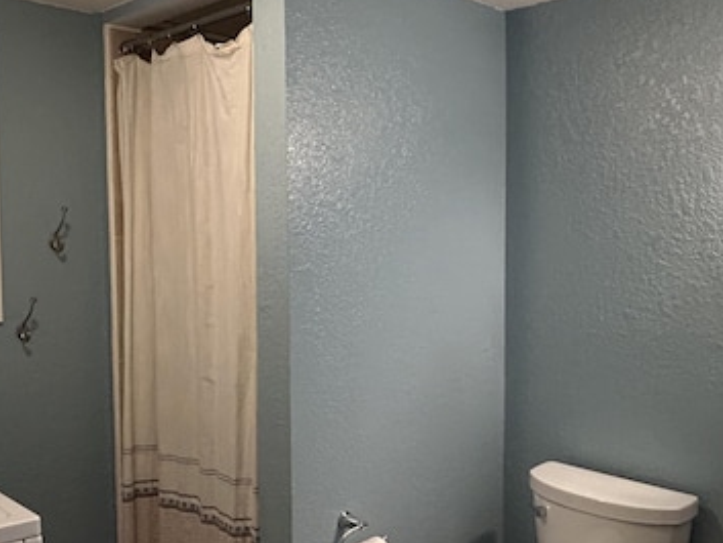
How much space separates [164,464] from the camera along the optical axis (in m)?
2.60

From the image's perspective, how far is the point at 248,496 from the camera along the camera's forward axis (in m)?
2.31

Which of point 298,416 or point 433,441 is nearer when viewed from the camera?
point 298,416

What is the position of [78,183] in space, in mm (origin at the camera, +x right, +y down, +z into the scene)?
(-922, -286, 2681)

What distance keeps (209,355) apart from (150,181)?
2.03ft

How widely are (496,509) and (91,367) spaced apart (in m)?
1.44

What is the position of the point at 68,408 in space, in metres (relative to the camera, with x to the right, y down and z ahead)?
(-0.95, 0.45, 2.66)

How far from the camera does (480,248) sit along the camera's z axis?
2619 millimetres

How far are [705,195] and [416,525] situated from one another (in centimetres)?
127

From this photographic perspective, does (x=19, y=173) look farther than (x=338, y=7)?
Yes

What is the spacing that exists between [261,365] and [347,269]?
34cm

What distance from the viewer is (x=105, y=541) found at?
2.75 meters

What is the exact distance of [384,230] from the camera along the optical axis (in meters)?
2.29

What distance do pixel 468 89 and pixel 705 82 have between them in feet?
2.30

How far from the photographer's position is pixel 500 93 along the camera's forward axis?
8.81 ft

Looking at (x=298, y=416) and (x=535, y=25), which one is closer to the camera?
(x=298, y=416)

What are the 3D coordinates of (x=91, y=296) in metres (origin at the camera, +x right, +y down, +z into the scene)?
(-0.90, 0.08, 2.72)

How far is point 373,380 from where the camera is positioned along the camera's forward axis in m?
2.27

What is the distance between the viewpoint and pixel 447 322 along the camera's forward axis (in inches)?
98.3

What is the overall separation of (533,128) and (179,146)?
1.12 metres

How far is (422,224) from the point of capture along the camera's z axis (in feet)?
7.90
